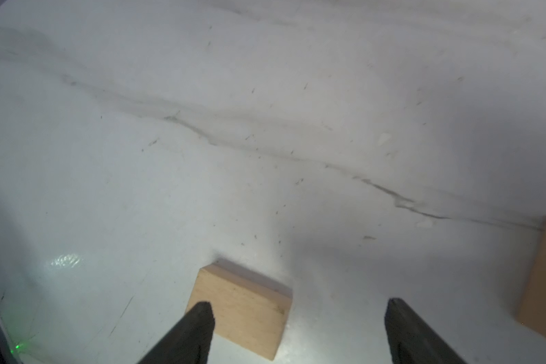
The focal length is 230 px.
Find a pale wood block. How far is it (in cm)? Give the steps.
Position in the image: (249, 308)
Opposite edges: (192, 290), (283, 330)
Apparent size = √((283 − 192)² + (330 − 290)²) = 99 px
Real size ≈ 6.0 cm
Depth = focal length × real size ÷ apparent size = 230 × 6.0 ÷ 99 = 13.9 cm
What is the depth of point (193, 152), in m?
0.168
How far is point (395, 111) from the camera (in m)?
0.153
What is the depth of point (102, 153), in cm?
17.9
